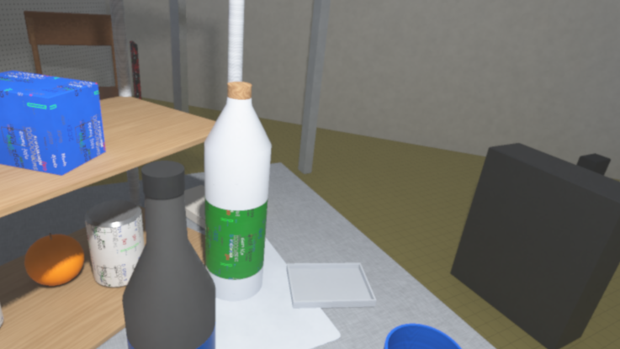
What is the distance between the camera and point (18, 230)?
0.71 meters

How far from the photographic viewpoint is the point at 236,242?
22.09 inches

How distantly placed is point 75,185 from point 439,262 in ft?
5.74

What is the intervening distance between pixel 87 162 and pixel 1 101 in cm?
10.0

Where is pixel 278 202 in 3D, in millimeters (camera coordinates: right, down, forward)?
(-71, 61, 899)

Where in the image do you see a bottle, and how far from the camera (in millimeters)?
(169,297), 313 millimeters

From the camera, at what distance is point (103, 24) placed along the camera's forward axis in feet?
7.31

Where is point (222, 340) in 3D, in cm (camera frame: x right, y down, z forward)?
(-11.6, 21.9, 53.5)

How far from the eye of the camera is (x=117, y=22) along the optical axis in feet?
2.18

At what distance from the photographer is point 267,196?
0.57 m

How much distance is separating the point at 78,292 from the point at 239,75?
0.39 metres

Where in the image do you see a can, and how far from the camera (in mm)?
(114,240), 558 mm

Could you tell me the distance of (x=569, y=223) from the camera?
4.463 feet

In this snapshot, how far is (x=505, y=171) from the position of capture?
1.54 meters

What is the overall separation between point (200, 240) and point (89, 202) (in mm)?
275

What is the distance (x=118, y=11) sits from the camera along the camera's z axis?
2.162ft
